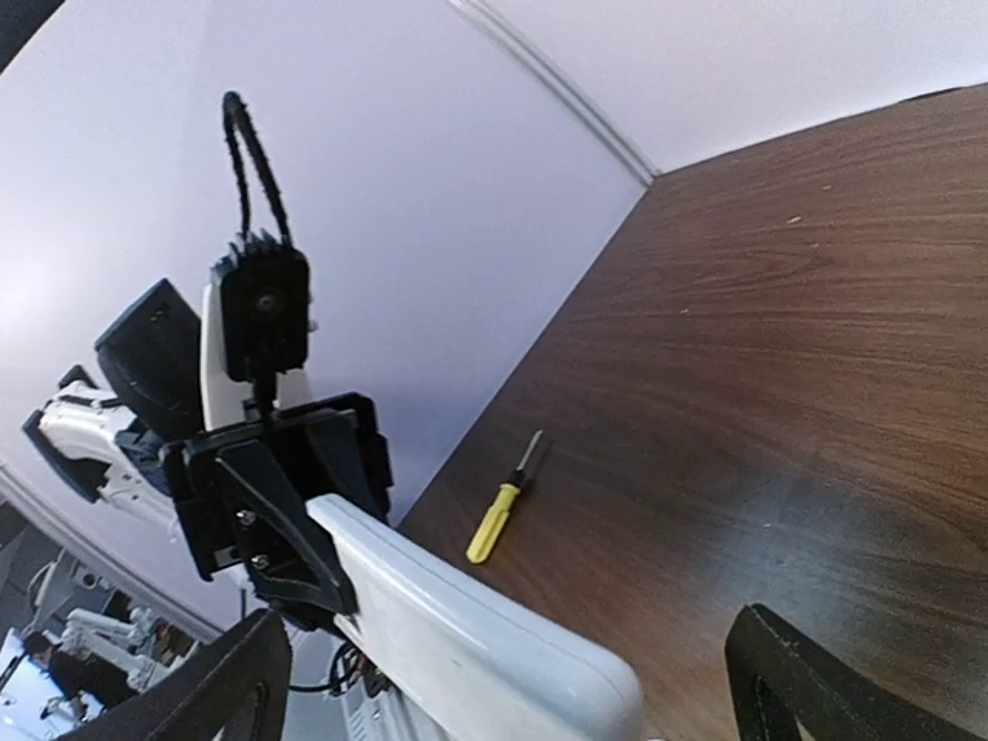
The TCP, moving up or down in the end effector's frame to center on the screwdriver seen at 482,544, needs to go 25.5 centimeters down.
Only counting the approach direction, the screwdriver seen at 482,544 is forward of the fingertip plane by 30.5 centimeters.
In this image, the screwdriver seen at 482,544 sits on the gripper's left.
